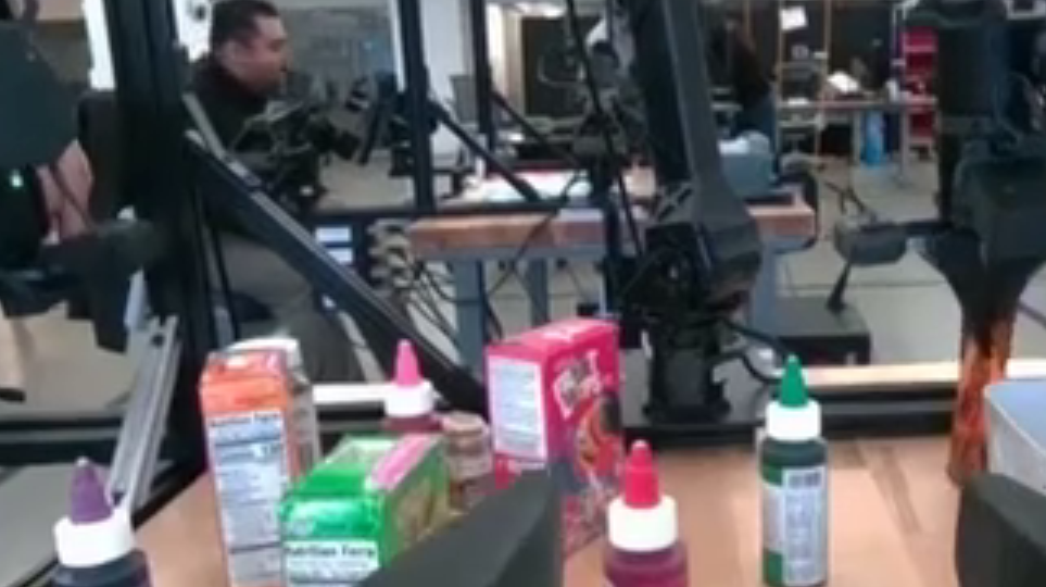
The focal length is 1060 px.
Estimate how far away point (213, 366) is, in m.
0.54
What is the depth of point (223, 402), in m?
0.53
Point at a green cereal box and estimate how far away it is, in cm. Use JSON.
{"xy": [363, 507], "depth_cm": 37.4}
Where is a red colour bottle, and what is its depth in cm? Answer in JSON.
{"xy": [646, 552], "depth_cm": 41.5}
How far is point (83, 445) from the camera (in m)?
0.79
